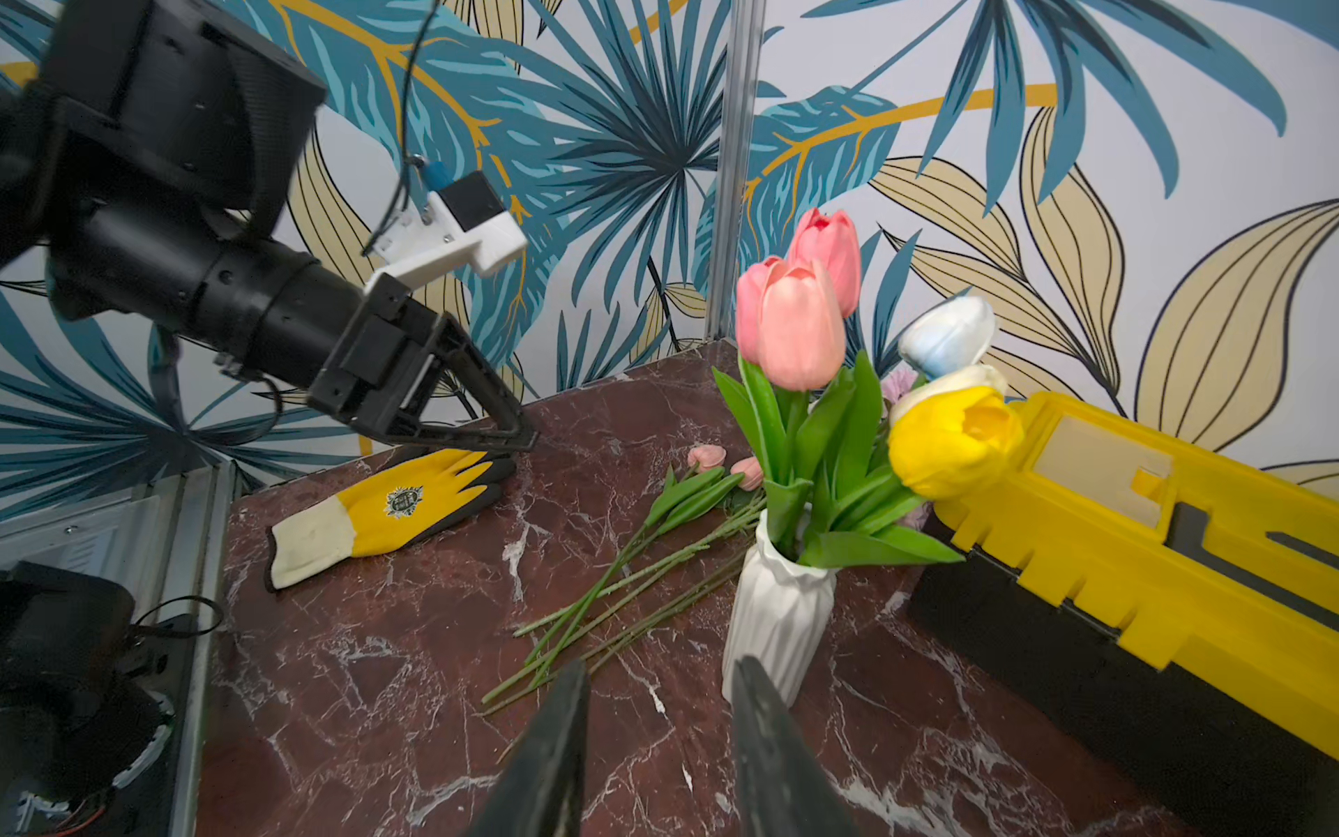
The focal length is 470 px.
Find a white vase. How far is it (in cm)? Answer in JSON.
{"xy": [783, 597], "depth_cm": 27.8}
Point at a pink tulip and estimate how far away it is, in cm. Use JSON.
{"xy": [802, 335], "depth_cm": 17.3}
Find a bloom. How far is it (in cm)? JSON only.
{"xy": [955, 434], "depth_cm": 15.0}
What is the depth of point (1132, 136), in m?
0.379
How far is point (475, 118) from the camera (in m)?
0.533
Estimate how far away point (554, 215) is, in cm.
63.7
